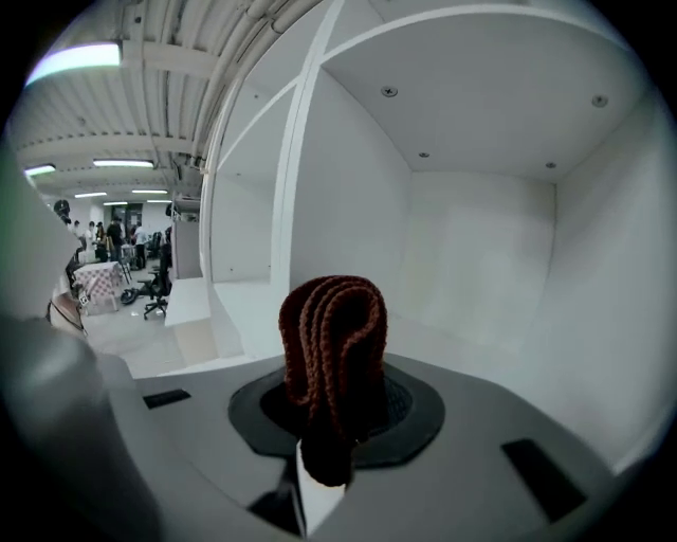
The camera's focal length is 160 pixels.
Of point (353, 209) and point (198, 341), the one nearer the lens is point (353, 209).
In terms of distance to the camera, between point (453, 219) and point (304, 193) the larger belongs to point (453, 219).
In camera coordinates, point (246, 221) has a depth of 439 mm.
The photo places point (261, 344) at a depth of 200 mm.
